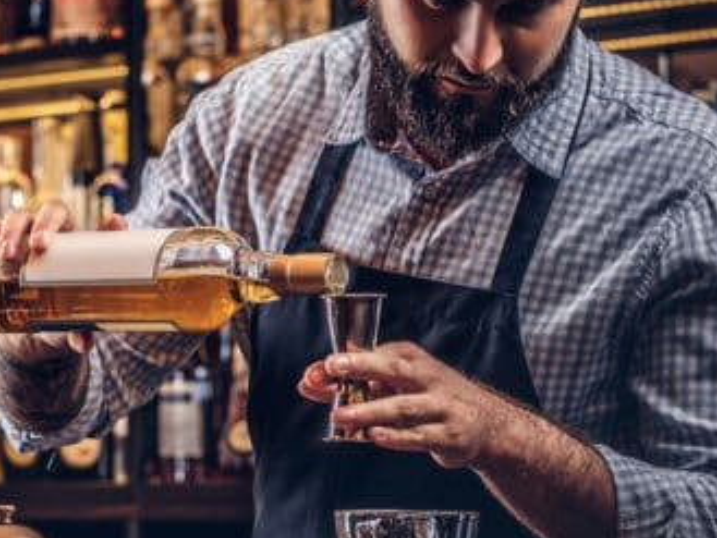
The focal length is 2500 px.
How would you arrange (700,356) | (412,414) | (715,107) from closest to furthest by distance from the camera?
(412,414) → (700,356) → (715,107)

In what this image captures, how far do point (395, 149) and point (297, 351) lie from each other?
0.20 meters

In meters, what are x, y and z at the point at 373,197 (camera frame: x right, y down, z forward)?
(0.01, -0.06, 2.22)

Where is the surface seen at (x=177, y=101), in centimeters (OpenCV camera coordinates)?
(-25, -23, 346)

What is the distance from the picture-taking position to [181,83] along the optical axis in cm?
346

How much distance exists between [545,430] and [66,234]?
1.19ft

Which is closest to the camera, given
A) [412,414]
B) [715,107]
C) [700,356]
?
[412,414]

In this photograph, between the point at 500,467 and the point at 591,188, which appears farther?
the point at 591,188

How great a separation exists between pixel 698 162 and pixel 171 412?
1376 mm

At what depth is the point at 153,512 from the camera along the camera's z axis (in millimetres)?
3302

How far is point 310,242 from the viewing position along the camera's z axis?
2240 mm

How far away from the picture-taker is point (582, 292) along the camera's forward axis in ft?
6.93

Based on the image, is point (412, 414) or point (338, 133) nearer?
point (412, 414)

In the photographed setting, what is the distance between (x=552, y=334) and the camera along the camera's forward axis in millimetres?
2110

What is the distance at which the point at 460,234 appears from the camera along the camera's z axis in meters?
2.17

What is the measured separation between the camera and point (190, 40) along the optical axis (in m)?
3.49

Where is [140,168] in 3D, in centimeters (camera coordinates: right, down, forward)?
(-29, -13, 335)

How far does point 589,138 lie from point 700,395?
0.28 metres

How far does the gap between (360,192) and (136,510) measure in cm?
120

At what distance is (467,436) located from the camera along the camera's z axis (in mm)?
1623

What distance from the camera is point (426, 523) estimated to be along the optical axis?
159cm

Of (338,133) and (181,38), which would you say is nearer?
(338,133)

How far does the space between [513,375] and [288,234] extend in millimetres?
283
